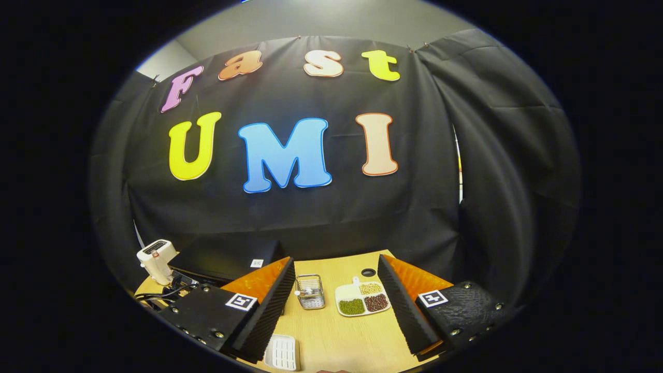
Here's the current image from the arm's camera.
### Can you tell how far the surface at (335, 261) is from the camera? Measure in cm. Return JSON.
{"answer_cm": 60.5}

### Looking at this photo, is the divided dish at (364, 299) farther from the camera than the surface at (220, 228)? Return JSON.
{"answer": false}

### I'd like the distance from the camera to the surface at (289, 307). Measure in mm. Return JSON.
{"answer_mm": 354}

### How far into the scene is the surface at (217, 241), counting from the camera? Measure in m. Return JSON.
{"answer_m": 0.433}

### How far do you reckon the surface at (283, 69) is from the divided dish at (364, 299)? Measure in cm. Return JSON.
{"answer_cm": 102.3}

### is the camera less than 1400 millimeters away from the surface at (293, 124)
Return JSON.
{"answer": true}

